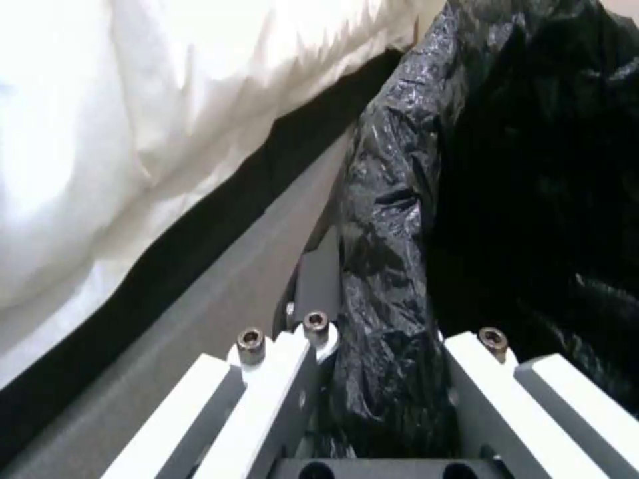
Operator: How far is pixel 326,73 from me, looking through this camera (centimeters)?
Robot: about 57.6 centimeters
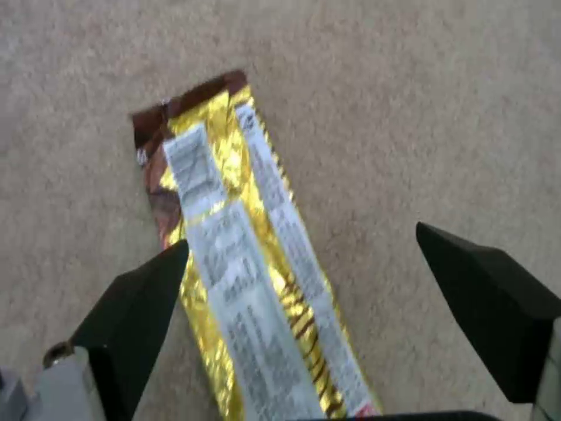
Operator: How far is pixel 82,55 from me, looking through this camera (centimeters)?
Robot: about 16.6 centimeters
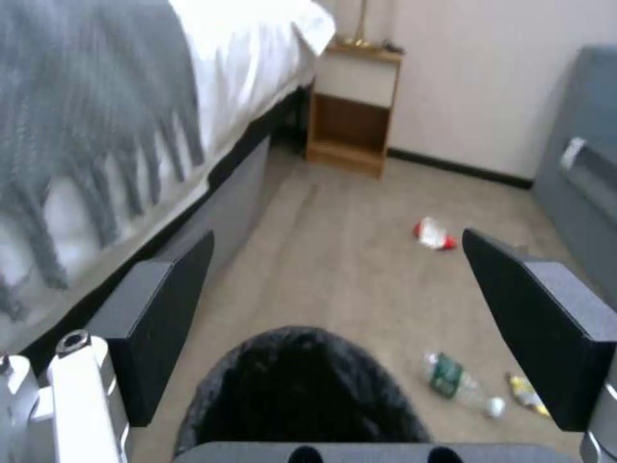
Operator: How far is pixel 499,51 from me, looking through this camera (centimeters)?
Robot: about 156.0 centimeters
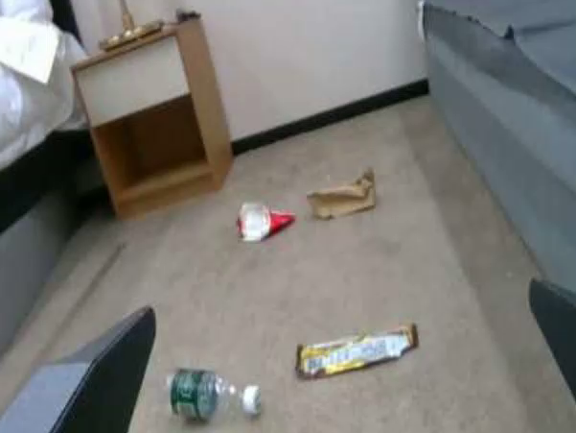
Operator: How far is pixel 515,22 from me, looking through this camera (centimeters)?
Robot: about 79.2 centimeters
